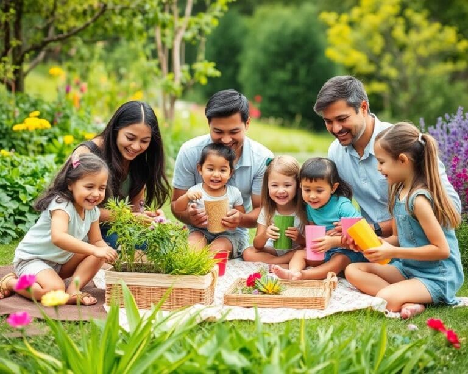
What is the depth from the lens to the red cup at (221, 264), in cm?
454.3
